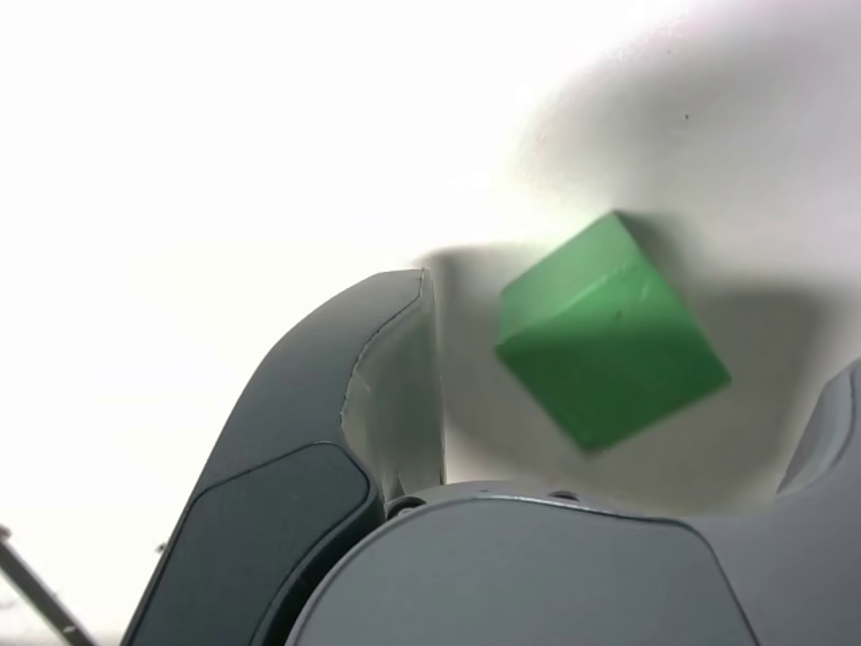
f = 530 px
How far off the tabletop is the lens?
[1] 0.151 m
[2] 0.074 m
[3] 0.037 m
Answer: [1]
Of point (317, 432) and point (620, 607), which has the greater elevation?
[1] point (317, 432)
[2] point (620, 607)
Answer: [2]
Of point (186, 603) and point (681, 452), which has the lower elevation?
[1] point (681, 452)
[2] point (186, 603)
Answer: [1]
